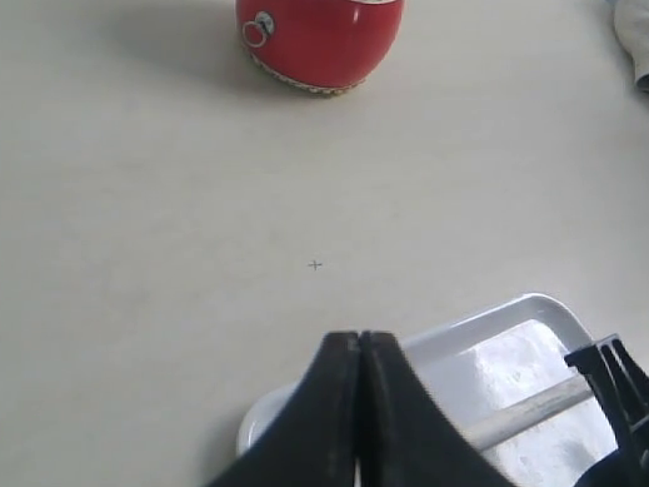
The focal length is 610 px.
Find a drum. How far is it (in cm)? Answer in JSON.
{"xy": [318, 1], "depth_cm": 44.6}
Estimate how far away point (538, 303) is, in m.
0.438
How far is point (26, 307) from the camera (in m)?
0.312
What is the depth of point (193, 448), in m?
0.295
